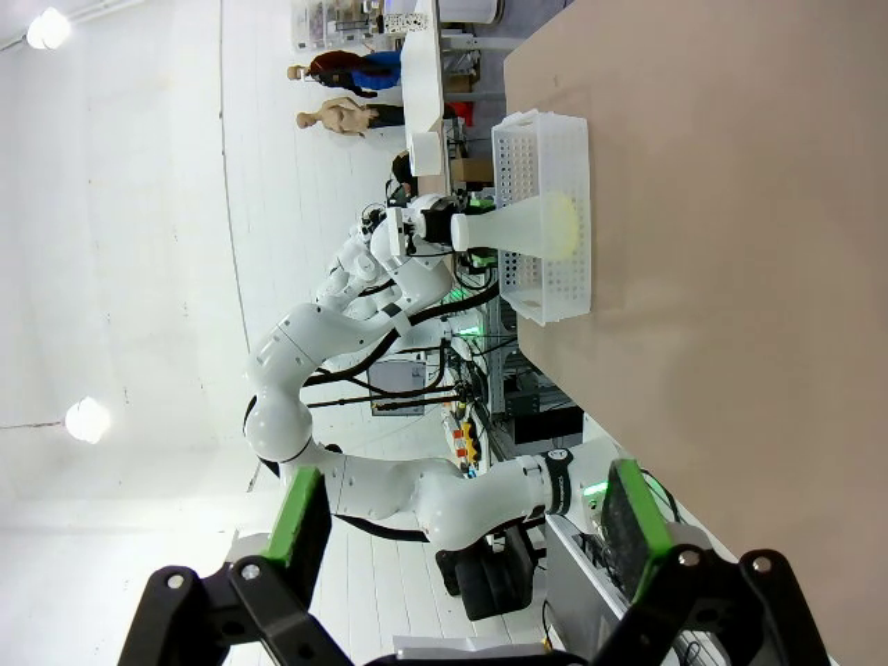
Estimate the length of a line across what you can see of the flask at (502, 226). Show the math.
Real size ~ 18.3 cm
Opposite edges: (451, 226), (580, 226)
Apparent size = 580 - 451 = 129 px
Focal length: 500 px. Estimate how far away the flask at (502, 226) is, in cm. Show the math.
Distance from the camera = focal length * real size / apparent size = 500 * 18.3 / 129 = 70.9 cm
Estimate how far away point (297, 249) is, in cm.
409.1
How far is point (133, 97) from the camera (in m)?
3.436
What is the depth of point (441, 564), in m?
3.043
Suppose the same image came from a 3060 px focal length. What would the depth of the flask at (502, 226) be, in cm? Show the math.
Distance from the camera = focal length * real size / apparent size = 3060 * 18.3 / 129 = 434.1 cm
